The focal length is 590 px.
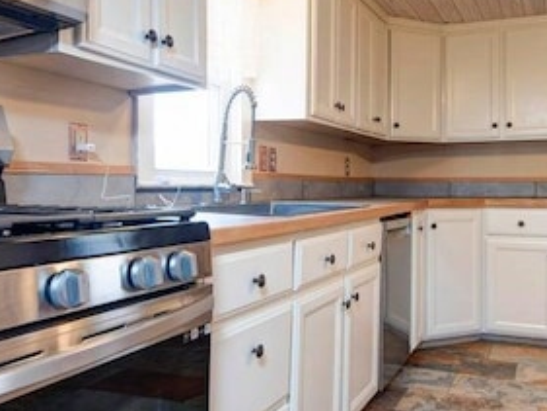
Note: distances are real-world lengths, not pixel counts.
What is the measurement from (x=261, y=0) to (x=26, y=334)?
2328 millimetres

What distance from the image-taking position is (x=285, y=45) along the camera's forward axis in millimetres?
2833

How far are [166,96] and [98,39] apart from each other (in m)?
0.83

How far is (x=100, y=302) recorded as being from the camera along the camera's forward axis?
40.5 inches

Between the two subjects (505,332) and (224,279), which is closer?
(224,279)

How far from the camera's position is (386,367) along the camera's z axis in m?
2.71

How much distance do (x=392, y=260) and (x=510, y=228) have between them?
1.18 meters

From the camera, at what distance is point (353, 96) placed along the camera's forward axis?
3.34m

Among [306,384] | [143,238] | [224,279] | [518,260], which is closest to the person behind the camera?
[143,238]

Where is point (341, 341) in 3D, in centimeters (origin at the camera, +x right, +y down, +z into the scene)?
(25, 48, 212)

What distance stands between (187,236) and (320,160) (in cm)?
245

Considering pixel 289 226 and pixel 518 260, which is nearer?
pixel 289 226

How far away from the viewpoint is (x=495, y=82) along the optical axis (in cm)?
389

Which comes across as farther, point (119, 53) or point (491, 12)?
point (491, 12)

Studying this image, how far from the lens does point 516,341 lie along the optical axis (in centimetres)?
359

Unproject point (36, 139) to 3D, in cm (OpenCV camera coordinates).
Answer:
(-64, -19, 172)

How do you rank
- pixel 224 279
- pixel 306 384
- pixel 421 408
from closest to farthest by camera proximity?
pixel 224 279
pixel 306 384
pixel 421 408

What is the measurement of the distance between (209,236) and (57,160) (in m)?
0.69

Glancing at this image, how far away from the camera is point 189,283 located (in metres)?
1.26

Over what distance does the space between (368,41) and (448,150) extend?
1.19 meters

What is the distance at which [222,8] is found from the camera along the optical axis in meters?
2.68

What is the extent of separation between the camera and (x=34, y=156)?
1.71 metres

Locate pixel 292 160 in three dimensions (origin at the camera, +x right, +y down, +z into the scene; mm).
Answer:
(119, -251, 3255)
